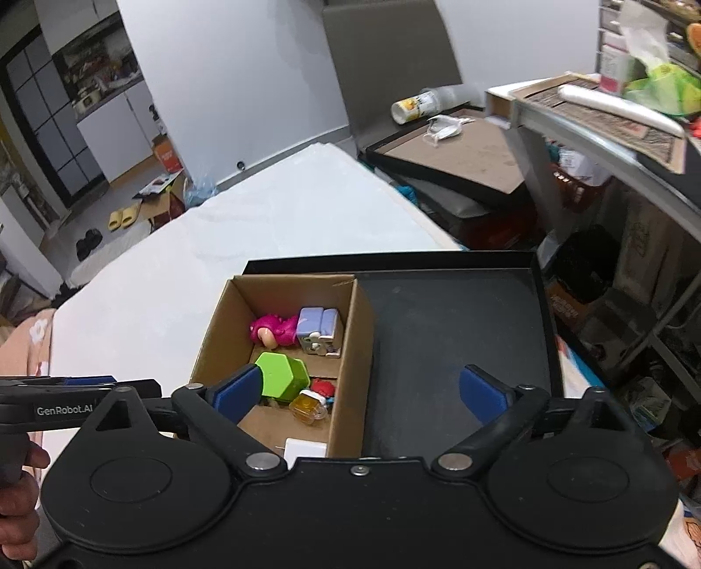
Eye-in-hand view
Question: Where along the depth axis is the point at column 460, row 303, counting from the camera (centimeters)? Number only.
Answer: 39.7

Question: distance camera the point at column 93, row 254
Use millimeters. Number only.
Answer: 1538

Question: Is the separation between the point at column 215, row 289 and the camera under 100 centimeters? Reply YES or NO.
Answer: YES

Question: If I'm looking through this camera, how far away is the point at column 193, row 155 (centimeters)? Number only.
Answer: 137.9

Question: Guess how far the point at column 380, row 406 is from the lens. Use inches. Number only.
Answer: 13.5

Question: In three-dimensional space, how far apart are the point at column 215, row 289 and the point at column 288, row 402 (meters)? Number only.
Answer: 0.265

